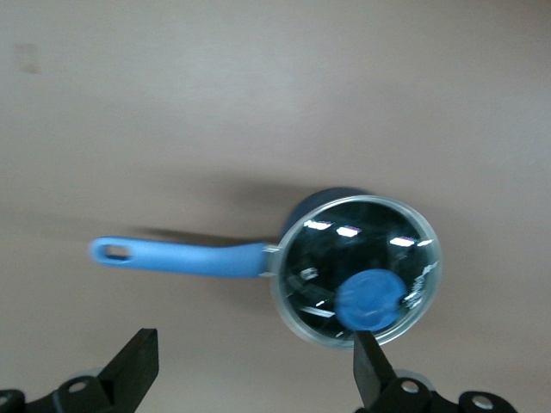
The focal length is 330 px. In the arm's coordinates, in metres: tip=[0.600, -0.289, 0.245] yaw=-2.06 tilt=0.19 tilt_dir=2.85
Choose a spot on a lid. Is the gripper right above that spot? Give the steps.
Lid: pixel (353, 236)
Spot straight below the gripper: (261, 204)
Error right in the picture ~ 0.091 m
Error up in the picture ~ -0.012 m
Picture right, in the arm's axes = (cos(yaw), sin(yaw)) = (cos(-2.06), sin(-2.06)) = (-0.470, -0.883)
Picture up, in the arm's axes = (-sin(yaw), cos(yaw)) = (0.883, -0.470)
Move = error right * picture right + error up * picture up = 0.091 * (-0.470, -0.883) + (-0.012) * (0.883, -0.470) = (-0.053, -0.075) m
New position = tip + move = (0.600, -0.289) + (-0.053, -0.075) = (0.547, -0.364) m
Length of the move = sqrt((-0.053)**2 + (-0.075)**2) = 0.092 m
Lined up (within 0.02 m)? 0.092 >= 0.02, so no
